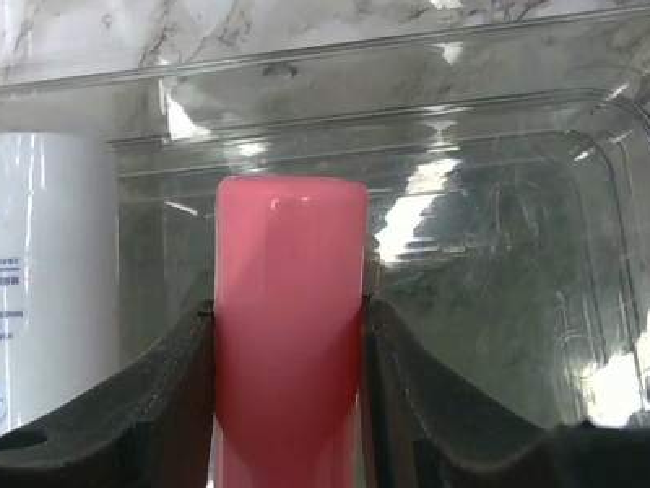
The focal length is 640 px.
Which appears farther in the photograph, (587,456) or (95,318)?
(95,318)

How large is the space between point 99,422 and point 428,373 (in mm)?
48

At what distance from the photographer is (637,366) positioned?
11.99 inches

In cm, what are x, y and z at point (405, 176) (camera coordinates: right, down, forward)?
(4.1, -3.4, 32.4)

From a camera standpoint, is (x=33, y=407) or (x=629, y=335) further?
(x=629, y=335)

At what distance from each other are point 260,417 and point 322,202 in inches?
1.87

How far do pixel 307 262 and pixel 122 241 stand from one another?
0.232 meters

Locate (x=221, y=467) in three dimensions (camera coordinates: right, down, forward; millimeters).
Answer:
(-23, 50, 143)

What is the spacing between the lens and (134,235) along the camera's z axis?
336 mm

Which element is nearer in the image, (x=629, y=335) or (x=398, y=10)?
(x=629, y=335)

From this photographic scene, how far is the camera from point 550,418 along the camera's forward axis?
0.306 meters

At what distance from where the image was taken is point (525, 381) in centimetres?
30.9

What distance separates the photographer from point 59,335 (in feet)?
0.601

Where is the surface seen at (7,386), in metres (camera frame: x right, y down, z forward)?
(-0.089, 0.040, 0.178)

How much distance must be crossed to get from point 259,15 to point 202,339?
26.1 centimetres

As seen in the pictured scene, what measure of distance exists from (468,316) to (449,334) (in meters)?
0.013

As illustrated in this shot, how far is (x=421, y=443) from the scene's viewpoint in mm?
72

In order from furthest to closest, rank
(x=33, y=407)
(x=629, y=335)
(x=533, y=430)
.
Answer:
(x=629, y=335), (x=33, y=407), (x=533, y=430)

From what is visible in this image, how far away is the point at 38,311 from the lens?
0.595ft

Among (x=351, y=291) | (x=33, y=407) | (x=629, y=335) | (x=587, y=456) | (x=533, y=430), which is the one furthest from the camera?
(x=629, y=335)

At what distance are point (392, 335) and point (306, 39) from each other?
0.253 meters

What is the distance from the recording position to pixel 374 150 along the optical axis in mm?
325

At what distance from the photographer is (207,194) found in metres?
0.334
